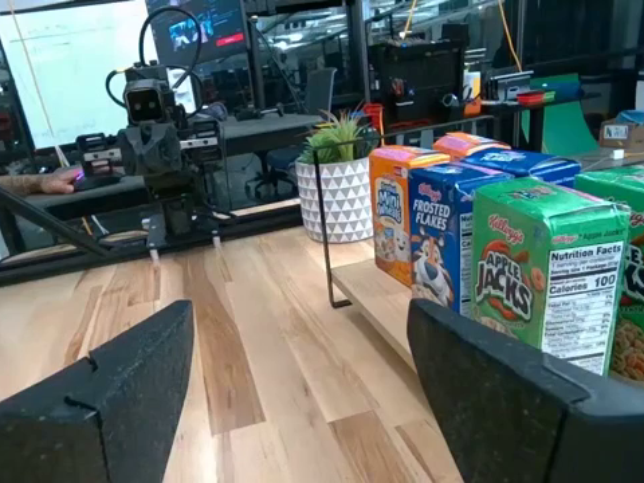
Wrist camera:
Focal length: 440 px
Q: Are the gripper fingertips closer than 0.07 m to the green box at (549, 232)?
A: No.
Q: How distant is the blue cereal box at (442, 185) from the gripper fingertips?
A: 0.236 m.
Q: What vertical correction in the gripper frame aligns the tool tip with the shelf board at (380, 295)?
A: Down by 0.136 m.
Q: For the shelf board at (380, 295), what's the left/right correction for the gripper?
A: Right by 0.100 m.
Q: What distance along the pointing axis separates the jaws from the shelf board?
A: 0.275 m.
